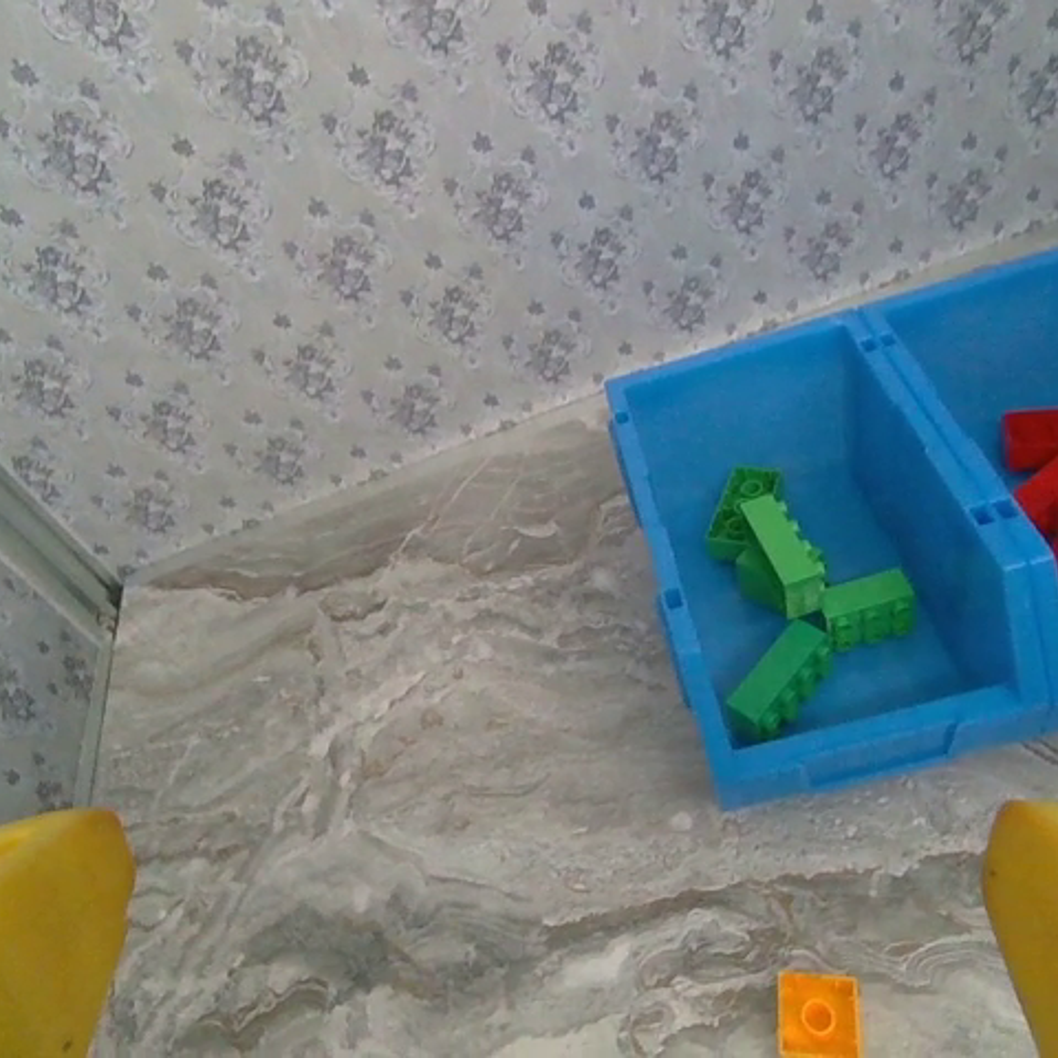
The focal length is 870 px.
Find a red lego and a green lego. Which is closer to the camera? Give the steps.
Red lego: pixel (1037, 435), depth ~ 51.2 cm
Green lego: pixel (765, 704), depth ~ 43.6 cm
Depths: 43.6 < 51.2
Closer to the camera: green lego
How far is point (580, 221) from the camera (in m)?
0.617
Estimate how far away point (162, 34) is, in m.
0.486
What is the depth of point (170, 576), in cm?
69.1
